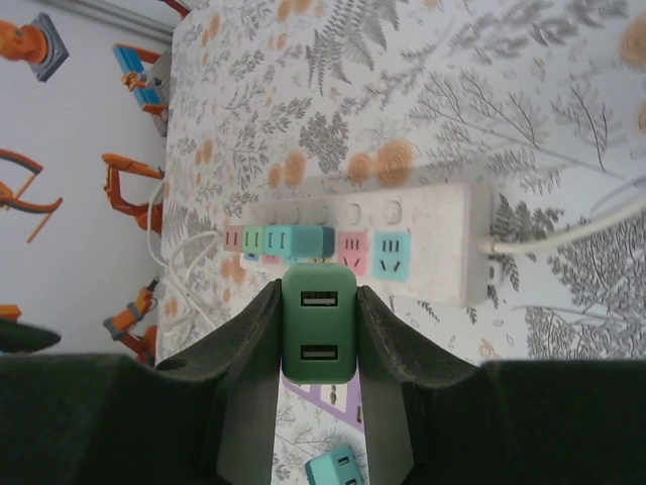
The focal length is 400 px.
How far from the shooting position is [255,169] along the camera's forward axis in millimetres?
513

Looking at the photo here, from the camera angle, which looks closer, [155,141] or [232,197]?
[232,197]

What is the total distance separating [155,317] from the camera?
2.962 feet

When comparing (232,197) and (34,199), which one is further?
(34,199)

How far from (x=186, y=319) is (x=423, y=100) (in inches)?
21.69

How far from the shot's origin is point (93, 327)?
822mm

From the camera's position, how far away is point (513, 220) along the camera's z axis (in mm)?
248

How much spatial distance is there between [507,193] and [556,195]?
0.098ft

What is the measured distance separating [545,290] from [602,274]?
31mm

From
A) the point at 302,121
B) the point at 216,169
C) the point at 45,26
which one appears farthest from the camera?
the point at 45,26

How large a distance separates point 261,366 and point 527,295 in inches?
8.12

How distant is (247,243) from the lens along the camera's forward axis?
36.4 cm

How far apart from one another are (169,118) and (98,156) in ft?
0.541

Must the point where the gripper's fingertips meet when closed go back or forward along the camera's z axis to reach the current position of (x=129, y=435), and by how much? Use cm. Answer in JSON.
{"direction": "back", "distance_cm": 11.3}

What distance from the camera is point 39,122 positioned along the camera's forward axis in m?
0.748

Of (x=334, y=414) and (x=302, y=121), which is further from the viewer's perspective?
(x=302, y=121)

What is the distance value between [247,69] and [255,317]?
20.30 inches

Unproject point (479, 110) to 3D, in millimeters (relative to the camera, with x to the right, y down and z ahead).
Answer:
(106, -89, 269)

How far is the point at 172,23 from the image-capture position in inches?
32.93

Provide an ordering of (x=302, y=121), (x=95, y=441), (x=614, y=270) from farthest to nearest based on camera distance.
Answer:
(x=302, y=121) > (x=614, y=270) > (x=95, y=441)

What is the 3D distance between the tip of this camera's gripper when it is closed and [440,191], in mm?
140

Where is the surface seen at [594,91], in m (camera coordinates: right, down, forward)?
(0.147, -0.082, 0.215)

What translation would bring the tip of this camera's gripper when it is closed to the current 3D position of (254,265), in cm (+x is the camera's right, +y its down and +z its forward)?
(-7.7, 0.8, 29.4)

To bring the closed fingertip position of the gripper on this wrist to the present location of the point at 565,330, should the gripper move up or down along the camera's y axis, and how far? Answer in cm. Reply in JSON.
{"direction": "down", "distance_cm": 3.2}

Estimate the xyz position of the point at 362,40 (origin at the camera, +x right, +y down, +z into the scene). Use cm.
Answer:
(3.5, -18.4, 36.3)

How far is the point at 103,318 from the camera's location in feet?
2.735

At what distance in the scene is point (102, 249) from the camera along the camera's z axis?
0.826 m
